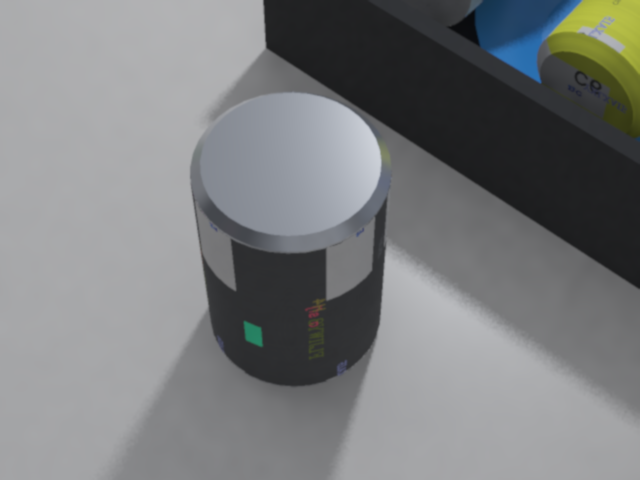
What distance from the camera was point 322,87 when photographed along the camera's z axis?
0.614 meters

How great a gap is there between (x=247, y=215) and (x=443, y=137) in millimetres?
166

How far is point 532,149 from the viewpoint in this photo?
21.00 inches

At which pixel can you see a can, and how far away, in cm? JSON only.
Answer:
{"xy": [292, 235], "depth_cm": 43.0}

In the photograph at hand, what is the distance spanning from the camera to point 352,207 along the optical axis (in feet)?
1.434

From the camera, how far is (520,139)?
53.5cm

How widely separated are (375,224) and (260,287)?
4.9 centimetres

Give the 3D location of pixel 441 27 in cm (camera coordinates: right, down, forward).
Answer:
(5.3, -9.2, 53.5)

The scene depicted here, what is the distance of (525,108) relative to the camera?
518 millimetres

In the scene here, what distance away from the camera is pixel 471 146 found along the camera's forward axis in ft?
1.847

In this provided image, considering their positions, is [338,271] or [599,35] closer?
[338,271]

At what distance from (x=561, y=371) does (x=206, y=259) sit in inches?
6.41

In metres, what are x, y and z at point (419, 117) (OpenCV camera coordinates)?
(0.047, -0.057, 0.576)

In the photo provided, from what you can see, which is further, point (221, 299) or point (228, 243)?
point (221, 299)

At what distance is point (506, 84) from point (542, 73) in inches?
1.73

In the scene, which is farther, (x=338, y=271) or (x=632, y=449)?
(x=632, y=449)

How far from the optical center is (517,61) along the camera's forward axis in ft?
1.977

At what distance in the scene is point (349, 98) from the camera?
1.991ft
